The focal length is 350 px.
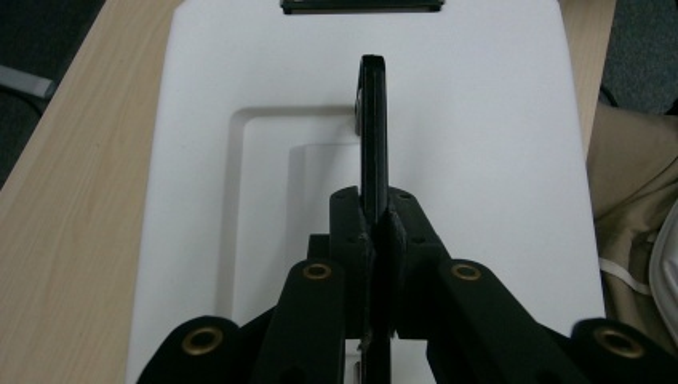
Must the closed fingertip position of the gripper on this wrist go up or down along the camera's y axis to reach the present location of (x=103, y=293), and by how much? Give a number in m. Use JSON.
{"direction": "down", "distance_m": 0.098}

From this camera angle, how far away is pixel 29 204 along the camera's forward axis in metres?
0.393

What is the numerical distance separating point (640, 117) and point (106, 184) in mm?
663

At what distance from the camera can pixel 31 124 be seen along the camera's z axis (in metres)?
1.278

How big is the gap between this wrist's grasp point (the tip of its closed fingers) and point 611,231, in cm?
44.2

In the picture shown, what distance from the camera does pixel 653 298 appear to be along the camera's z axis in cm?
38.2

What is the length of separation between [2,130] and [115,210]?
54.38 inches

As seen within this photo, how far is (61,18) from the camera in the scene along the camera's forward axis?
138.2 centimetres

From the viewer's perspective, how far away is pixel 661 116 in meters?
0.460

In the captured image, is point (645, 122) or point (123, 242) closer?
point (123, 242)

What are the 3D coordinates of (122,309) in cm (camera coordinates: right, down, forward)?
(-22.2, 12.0, 35.3)

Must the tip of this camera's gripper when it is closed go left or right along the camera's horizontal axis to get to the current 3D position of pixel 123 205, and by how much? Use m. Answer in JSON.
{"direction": "left", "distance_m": 0.247}

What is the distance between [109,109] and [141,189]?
0.376 ft

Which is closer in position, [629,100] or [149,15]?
[149,15]

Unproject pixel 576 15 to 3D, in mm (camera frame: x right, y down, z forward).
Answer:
(265, -198, 385)

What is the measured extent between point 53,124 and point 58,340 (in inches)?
9.79

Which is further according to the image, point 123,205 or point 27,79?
point 27,79

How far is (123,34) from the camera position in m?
0.438

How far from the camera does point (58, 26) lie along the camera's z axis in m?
1.374

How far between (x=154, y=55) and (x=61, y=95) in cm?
12.5

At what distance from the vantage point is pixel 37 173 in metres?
0.401

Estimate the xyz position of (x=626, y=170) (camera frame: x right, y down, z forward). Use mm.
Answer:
(360, -28, 432)

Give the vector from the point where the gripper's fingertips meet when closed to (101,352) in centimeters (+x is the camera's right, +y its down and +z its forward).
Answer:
(-24.8, 15.3, 23.1)

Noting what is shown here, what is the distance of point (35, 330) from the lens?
0.357 meters

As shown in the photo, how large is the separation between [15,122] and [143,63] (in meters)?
1.305

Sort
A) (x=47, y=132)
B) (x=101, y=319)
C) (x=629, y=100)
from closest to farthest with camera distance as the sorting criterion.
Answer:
(x=101, y=319) < (x=47, y=132) < (x=629, y=100)

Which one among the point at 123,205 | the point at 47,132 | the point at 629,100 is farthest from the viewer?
the point at 629,100
